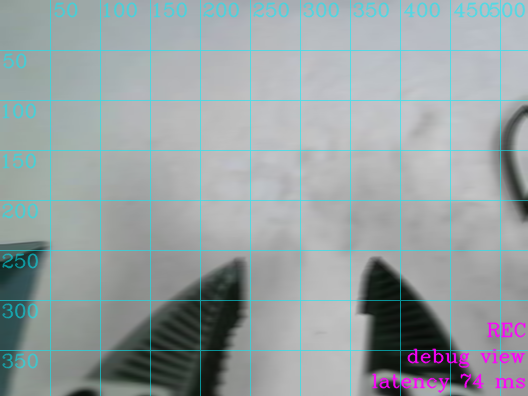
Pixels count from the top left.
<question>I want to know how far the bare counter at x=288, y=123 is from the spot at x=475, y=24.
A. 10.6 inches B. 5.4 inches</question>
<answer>B. 5.4 inches</answer>
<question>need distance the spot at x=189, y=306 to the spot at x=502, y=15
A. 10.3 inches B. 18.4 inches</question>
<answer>A. 10.3 inches</answer>
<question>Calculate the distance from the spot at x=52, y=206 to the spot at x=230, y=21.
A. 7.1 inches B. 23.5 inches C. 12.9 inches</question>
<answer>A. 7.1 inches</answer>
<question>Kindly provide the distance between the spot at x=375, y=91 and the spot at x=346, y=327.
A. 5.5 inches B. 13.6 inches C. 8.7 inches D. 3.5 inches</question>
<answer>A. 5.5 inches</answer>
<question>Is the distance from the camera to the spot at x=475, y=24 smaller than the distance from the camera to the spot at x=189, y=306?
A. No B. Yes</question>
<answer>A. No</answer>
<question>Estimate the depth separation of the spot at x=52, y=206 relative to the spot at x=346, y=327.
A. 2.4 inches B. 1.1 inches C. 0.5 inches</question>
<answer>A. 2.4 inches</answer>
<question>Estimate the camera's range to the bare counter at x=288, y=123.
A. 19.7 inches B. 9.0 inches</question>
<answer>B. 9.0 inches</answer>
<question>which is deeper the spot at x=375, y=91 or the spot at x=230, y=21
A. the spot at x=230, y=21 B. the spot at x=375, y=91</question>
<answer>A. the spot at x=230, y=21</answer>
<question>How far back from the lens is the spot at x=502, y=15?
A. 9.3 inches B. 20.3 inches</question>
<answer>A. 9.3 inches</answer>
